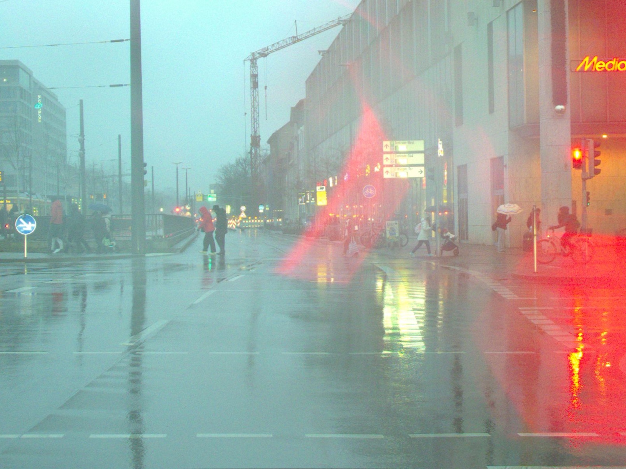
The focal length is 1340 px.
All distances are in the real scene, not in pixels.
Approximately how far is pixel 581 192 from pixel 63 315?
18.0 meters

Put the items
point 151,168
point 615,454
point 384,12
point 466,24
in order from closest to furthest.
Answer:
point 615,454 → point 151,168 → point 384,12 → point 466,24

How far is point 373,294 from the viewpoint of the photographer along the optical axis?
57617mm

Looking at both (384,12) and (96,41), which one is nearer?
(96,41)

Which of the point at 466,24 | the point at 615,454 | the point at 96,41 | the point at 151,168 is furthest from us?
the point at 466,24

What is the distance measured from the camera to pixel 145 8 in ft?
152

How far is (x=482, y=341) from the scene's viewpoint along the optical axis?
57.1m

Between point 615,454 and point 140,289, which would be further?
point 140,289

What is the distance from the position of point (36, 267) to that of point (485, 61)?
25319 mm

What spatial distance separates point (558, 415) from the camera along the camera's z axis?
46.0 meters

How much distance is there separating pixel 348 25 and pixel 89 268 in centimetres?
2119

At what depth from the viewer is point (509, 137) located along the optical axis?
57.1 m

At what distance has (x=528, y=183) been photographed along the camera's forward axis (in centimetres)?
5165

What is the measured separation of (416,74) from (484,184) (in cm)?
579

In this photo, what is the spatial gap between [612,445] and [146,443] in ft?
9.80

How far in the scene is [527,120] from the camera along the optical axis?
56.8 metres

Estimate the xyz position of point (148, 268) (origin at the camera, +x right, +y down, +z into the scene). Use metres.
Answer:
(-4.96, 1.02, 40.45)

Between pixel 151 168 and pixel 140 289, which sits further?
pixel 151 168

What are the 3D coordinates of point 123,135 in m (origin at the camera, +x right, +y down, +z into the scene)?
(-5.70, -2.94, 40.11)

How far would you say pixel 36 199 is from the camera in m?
39.9

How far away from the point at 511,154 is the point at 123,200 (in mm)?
18838

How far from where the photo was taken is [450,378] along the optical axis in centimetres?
5721

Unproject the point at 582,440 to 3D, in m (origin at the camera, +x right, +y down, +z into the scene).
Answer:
(1.76, 1.34, 8.78)
